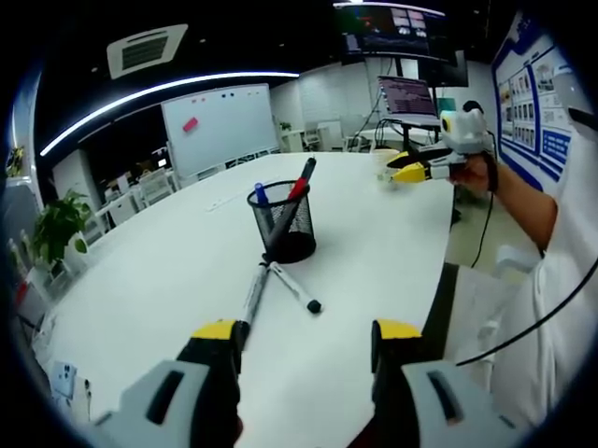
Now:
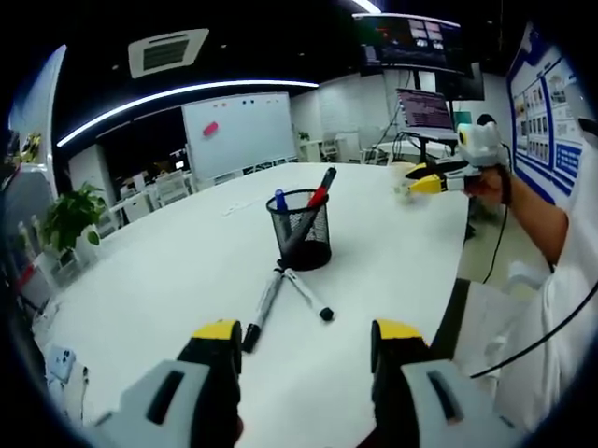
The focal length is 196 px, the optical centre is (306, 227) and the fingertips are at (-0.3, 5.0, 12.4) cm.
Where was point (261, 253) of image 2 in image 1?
[245, 248]
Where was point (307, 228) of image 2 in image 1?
[290, 219]
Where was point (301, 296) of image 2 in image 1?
[288, 290]
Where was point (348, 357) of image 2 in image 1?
[341, 350]
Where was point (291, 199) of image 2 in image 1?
[271, 191]
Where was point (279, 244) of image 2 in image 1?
[263, 237]
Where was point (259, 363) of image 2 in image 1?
[252, 360]
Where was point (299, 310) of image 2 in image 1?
[287, 304]
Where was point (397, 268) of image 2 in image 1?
[383, 257]
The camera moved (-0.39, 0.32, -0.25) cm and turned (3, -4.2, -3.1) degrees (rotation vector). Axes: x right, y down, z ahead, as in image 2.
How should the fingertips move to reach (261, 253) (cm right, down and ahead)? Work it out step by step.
In image 1: (245, 248)
Lens distortion: small
Corrected for the turn = (245, 248) rotated by (-3, 4.2, 3.1) degrees = (259, 255)
Parallax in x = 259 − 261 = -2 px, too small to triangulate
Depth by eye ≈ 34.0 cm
Right of the camera ≈ -8.0 cm
Down from the camera ≈ 4.7 cm
From the fingertips = (right, down, depth) − fingertips = (-8.0, 4.7, 34.0) − (-0.3, 5.0, 12.4) = (-7.7, -0.3, 21.6) cm
Between the fingers? no
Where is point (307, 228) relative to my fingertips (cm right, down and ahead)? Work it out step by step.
In image 1: (290, 219)
Lens distortion: small
Corrected for the turn = (290, 219) rotated by (-3, 4.2, 3.1) degrees = (305, 229)
Parallax in x = 305 − 307 = -2 px, too small to triangulate
Depth by eye ≈ 25.3 cm
Right of the camera = (x − centre x) × depth ÷ focal length = (307 − 306) × 25.3 ÷ 196 = 0.1 cm
Down from the camera = (y − centre y) × depth ÷ focal length = (228 − 227) × 25.3 ÷ 196 = 0.1 cm
From the fingertips = (right, down, depth) − fingertips = (0.1, 0.1, 25.3) − (-0.3, 5.0, 12.4) = (0.4, -4.9, 12.9) cm
Between the fingers? no
